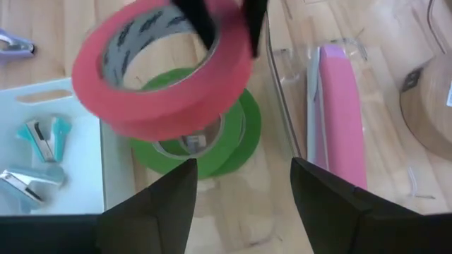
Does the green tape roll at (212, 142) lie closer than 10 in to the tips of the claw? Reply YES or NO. YES
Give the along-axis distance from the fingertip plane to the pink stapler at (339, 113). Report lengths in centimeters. About 12.3 cm
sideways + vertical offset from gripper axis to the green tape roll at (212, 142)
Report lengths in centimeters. 2.3 cm to the left; 4.8 cm down
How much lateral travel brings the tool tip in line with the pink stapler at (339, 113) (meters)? 0.104 m to the right
